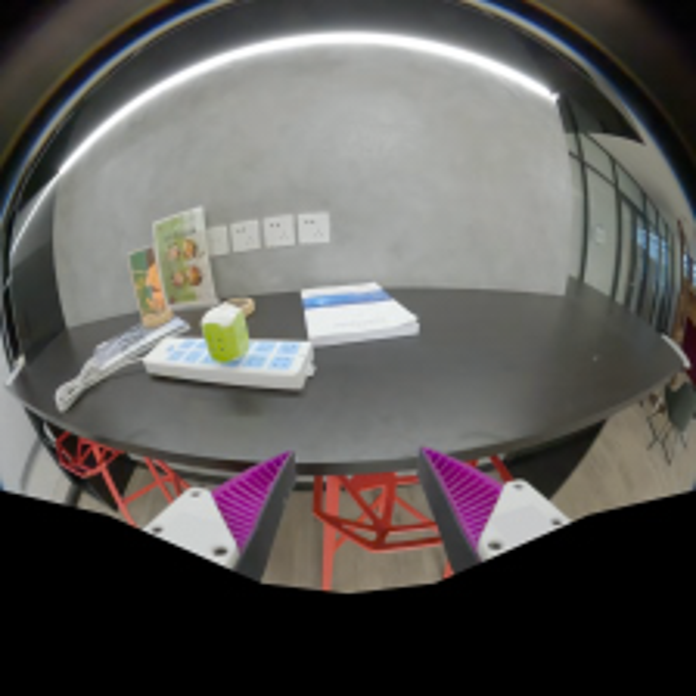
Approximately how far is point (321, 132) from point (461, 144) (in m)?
0.42

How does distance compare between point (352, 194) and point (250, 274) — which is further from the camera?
point (250, 274)

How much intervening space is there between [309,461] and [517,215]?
0.92m

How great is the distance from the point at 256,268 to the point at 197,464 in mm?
621

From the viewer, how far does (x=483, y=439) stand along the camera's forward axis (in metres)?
0.28

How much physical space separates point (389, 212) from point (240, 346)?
56.9 cm

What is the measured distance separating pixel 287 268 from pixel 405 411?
587mm

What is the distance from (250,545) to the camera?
0.234 feet

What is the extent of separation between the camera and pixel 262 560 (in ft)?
0.25

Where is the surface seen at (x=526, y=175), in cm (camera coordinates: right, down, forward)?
(60.2, -58.0, 61.6)

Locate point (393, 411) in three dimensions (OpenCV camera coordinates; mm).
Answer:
(57, 83, 341)

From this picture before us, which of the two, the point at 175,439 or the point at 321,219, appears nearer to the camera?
the point at 175,439

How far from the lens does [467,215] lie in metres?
0.70

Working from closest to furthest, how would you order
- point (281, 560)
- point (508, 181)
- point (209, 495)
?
point (209, 495)
point (508, 181)
point (281, 560)

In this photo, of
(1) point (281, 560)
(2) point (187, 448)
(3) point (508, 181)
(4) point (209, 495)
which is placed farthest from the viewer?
(1) point (281, 560)

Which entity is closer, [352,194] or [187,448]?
[187,448]

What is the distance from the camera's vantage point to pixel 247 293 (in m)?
0.80

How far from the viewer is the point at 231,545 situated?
2.47 inches

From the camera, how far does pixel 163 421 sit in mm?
321

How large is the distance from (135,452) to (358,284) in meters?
0.71

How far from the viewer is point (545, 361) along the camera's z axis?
41.7cm

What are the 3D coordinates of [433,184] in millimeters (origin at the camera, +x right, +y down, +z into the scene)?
(246, -471, 658)

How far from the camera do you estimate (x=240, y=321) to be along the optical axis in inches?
14.64
